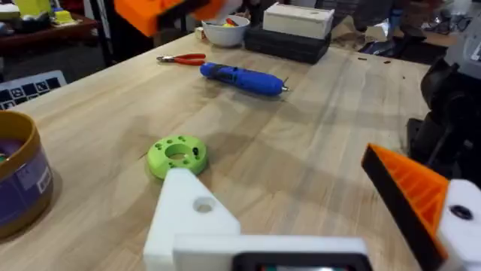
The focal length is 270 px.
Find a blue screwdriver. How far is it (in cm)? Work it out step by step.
Position in the image: (240, 77)
Opposite edges: (241, 89), (245, 68)
Size in the image = √((245 - 241)² + (89 - 68)²) = 21 px
Actual size ≈ 4.6 cm
Depth = focal length × actual size / size in the image = 270 × 4.6 / 21 = 59.1 cm
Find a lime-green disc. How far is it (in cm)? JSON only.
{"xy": [178, 153], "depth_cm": 43.1}
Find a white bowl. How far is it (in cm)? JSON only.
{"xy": [225, 30], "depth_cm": 80.5}
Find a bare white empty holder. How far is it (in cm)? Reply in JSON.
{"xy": [190, 220], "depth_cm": 12.3}
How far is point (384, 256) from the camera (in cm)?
31.0
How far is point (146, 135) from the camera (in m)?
0.47
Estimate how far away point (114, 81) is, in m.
0.64
